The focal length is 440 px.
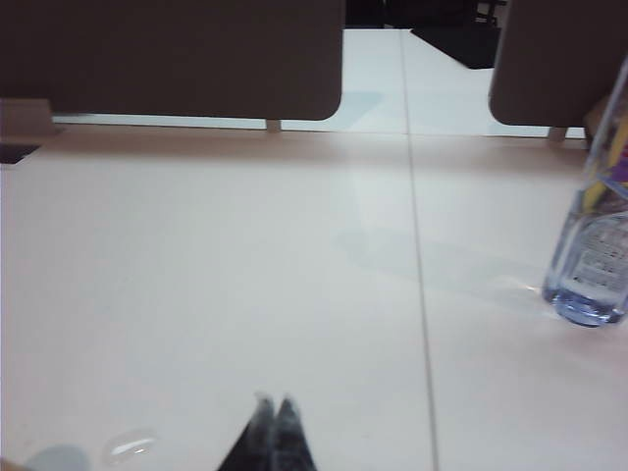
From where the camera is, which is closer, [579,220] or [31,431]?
[31,431]

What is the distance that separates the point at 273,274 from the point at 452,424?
192mm

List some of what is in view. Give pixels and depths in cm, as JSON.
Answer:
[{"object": "plastic bottle", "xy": [598, 250], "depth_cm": 31.8}]

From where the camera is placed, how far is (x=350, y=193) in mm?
516

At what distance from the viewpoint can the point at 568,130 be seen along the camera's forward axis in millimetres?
627

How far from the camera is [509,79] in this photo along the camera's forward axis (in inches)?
22.79

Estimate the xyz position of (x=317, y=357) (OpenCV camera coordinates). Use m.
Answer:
(-0.002, 0.090, 0.324)

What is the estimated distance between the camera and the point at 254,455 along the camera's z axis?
7.9 centimetres

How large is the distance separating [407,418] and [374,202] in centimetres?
26.3

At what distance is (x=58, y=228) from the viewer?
1.535 feet

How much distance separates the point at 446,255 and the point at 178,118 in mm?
492

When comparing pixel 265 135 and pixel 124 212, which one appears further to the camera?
pixel 265 135

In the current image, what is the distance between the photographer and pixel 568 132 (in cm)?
63.0

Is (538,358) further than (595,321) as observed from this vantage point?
No

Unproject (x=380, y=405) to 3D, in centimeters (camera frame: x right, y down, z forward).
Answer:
(3.9, 11.2, 29.1)

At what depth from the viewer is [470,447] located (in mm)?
267

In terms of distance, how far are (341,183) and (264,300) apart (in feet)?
0.70

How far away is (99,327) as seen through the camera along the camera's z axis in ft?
1.16
